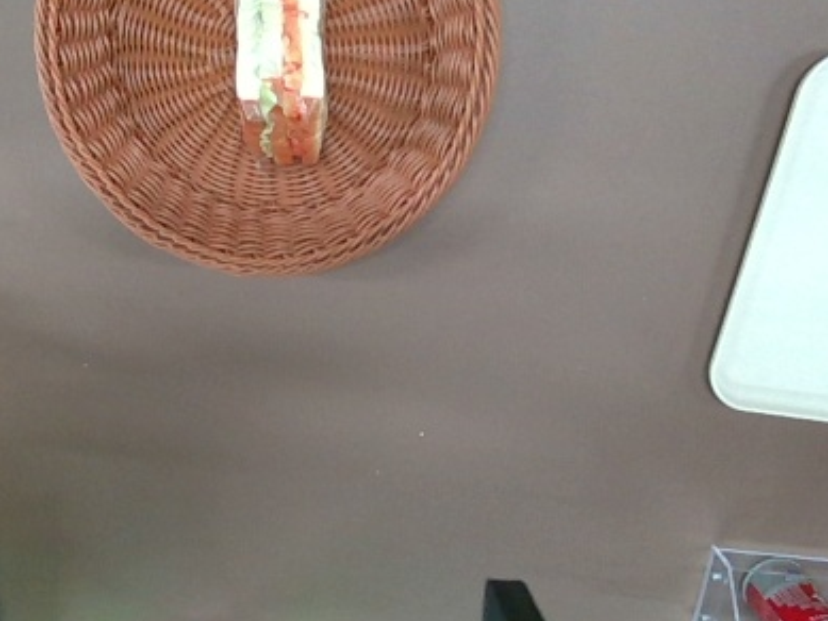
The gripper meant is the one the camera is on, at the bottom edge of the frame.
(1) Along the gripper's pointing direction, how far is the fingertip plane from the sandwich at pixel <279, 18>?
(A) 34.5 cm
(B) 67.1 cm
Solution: A
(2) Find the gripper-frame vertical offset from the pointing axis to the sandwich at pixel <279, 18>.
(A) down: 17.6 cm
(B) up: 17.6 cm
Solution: B
